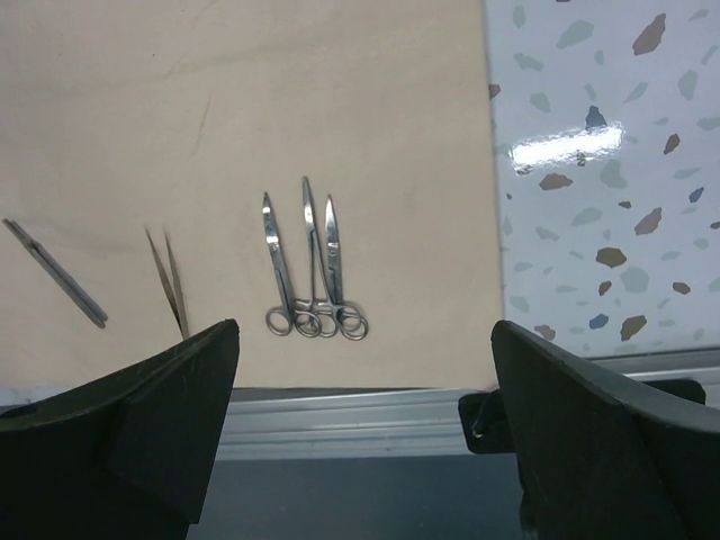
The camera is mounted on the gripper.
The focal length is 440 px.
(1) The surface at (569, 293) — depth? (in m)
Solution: The surface at (569, 293) sits about 0.343 metres away.
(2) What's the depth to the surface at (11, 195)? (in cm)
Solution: Approximately 40.0 centimetres.
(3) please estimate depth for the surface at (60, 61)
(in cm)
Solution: About 33.0 centimetres.
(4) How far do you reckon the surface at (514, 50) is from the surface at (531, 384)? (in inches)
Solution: Roughly 9.3 inches.
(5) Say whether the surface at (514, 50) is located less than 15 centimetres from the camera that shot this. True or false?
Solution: False.
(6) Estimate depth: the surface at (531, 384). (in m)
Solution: The depth is 0.114 metres.
